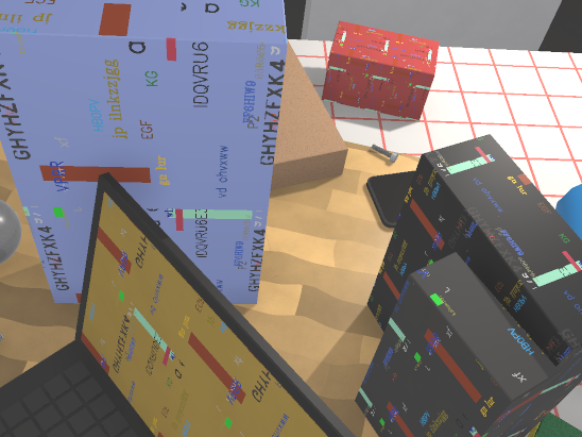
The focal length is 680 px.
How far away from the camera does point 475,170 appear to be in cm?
47.9

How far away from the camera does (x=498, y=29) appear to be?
1.841 metres

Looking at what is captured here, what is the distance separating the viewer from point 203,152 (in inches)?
18.49

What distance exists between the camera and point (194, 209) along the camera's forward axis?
1.702 feet

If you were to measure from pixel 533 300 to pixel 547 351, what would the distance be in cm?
3.3

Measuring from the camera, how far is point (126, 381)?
0.533m

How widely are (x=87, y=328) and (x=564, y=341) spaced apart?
364 millimetres

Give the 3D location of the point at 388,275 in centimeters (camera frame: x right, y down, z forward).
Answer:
(8.4, 5.0, 58.8)

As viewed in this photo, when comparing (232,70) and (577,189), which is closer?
(232,70)

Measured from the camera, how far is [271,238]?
0.684 m

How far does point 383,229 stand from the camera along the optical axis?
0.707 metres

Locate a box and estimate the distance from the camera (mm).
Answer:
(380, 70), 772 mm

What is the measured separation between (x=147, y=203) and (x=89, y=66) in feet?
0.434

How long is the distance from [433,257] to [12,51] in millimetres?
321

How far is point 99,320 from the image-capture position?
21.06 inches

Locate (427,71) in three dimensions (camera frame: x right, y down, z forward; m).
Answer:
(0.153, -0.164, 0.762)
